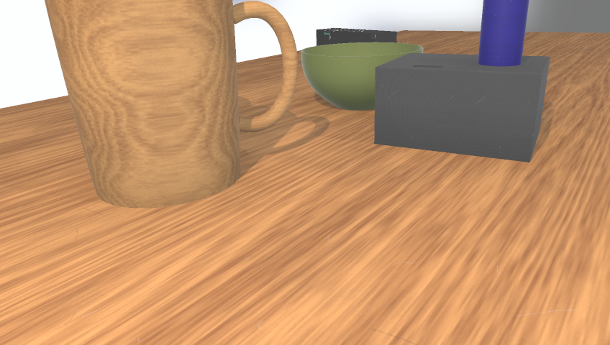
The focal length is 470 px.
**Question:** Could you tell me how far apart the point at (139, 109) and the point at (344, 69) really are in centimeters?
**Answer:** 21

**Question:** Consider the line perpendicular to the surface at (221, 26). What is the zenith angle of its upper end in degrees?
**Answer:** 89

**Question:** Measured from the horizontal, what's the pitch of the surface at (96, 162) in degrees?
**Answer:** 86

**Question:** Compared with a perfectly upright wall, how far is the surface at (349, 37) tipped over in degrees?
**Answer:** 0

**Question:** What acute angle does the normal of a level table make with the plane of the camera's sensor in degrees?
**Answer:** 21

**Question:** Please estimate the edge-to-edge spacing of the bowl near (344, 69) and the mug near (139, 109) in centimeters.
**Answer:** 11

